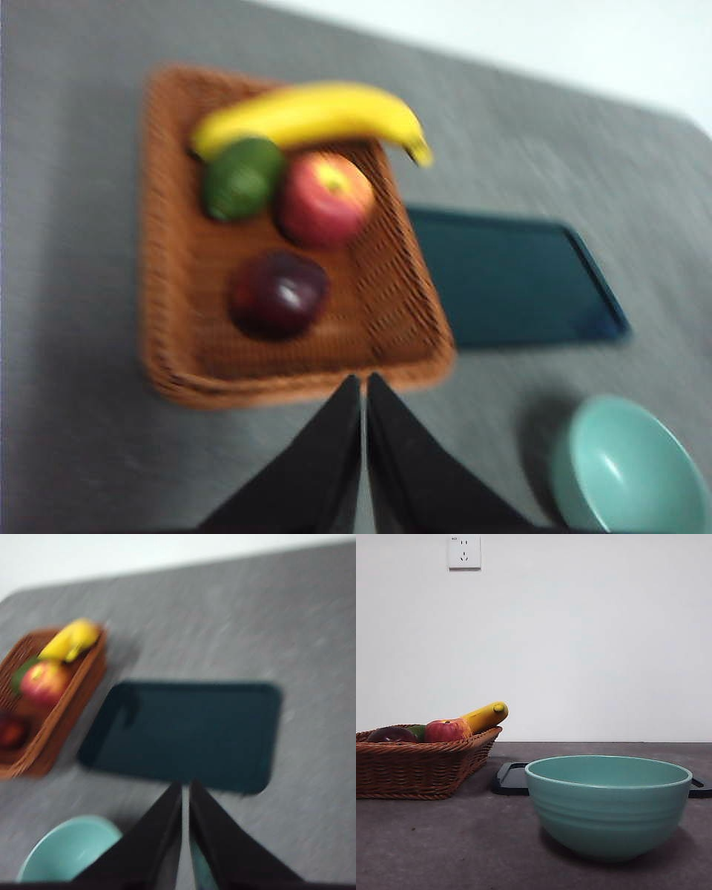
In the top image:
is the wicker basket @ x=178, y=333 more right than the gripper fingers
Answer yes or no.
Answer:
No
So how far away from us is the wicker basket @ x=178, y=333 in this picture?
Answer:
Approx. 0.299 m
